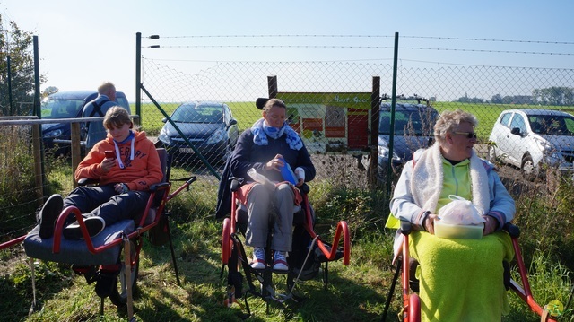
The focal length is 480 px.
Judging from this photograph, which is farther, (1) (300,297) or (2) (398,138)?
(2) (398,138)

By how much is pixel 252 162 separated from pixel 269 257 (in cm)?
89

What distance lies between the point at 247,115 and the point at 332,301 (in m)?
3.86

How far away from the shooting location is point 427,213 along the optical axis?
2.96m

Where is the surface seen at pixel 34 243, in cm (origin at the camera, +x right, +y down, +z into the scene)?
(-159, 52, 303)

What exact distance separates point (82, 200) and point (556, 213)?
157 inches

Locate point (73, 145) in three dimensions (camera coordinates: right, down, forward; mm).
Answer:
(-2174, -155, 4902)

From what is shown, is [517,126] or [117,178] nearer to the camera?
[117,178]

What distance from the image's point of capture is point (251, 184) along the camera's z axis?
3752 mm

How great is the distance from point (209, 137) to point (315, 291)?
492 cm

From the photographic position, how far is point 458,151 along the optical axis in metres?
3.20

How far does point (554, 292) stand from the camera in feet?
11.9

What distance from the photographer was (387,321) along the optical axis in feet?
11.9

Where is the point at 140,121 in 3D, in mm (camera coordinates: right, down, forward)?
(-1766, -475, 5809)

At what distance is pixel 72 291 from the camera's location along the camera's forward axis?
3969mm

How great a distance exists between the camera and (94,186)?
3963 mm

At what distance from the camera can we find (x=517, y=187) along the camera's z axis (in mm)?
4984

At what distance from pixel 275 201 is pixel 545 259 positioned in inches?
94.4

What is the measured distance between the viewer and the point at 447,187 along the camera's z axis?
10.5 ft

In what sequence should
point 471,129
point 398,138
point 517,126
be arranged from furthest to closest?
point 517,126 → point 398,138 → point 471,129

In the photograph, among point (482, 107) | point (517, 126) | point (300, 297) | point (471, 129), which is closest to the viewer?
point (471, 129)

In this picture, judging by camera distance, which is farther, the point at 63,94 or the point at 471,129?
the point at 63,94

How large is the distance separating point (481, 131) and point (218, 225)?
3.47 meters
